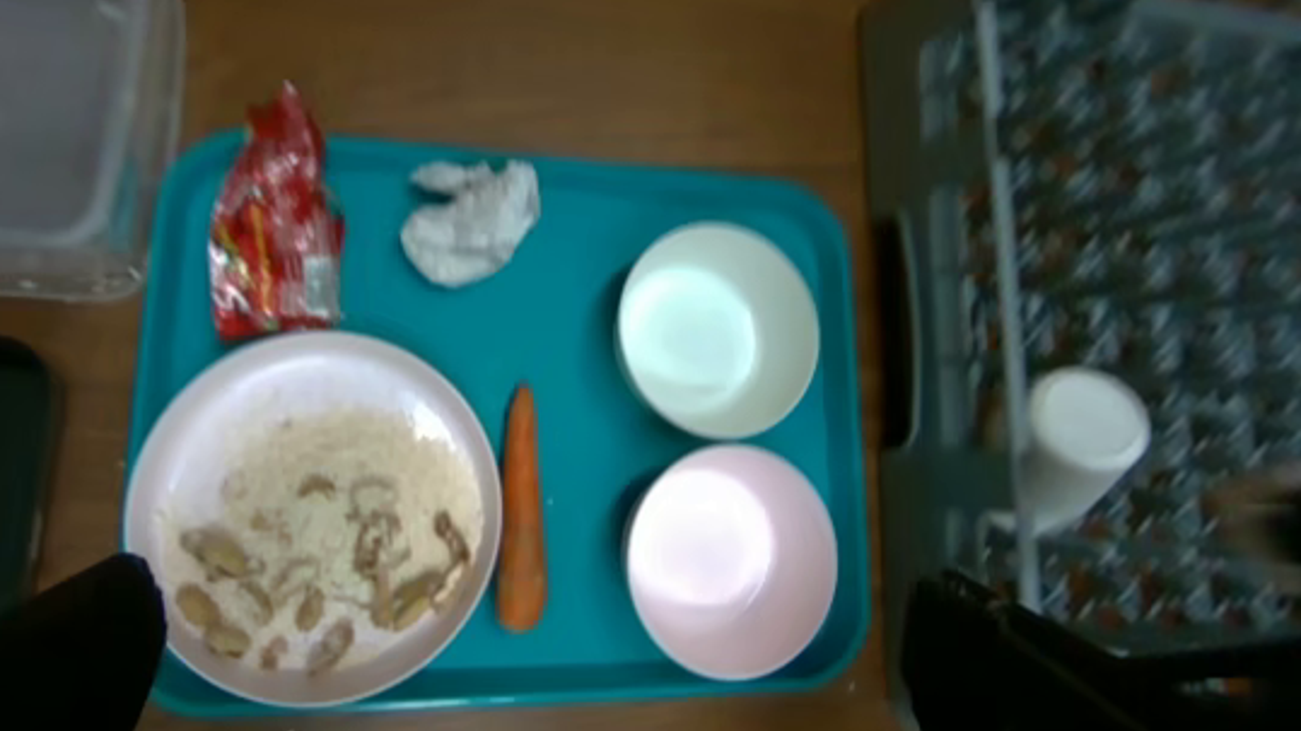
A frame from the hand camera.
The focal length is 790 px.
At what distance from the camera does the white cup appear?
[A] 0.568 m [B] 0.276 m [C] 0.396 m [D] 0.814 m
[C] 0.396 m
Edge to edge, how wide is the white cup?
[A] 0.123 m [B] 0.027 m [C] 0.264 m [D] 0.058 m
[D] 0.058 m
Measure the white cup located at (x=1082, y=440) to the red wrapper located at (x=278, y=218), straight line.
[A] 0.430 m [B] 0.216 m [C] 0.858 m [D] 1.711 m
[A] 0.430 m
Give me the depth of the red wrapper.
[A] 0.729 m [B] 0.414 m
[B] 0.414 m
